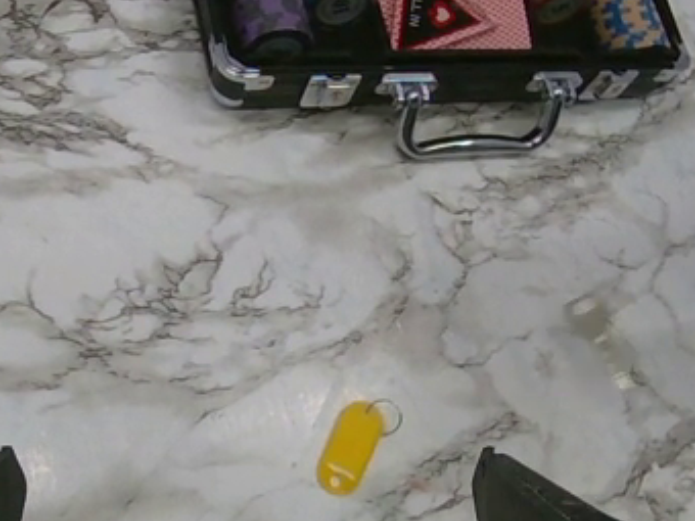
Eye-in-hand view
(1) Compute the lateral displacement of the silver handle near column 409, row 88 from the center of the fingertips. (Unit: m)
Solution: It comes to 0.074 m to the right.
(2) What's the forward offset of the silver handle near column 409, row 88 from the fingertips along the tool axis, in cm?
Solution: 30.5 cm along the approach axis.
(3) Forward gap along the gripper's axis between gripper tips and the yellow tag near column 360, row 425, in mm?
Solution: 154 mm ahead.
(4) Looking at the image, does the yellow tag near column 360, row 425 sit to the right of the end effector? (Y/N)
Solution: Y
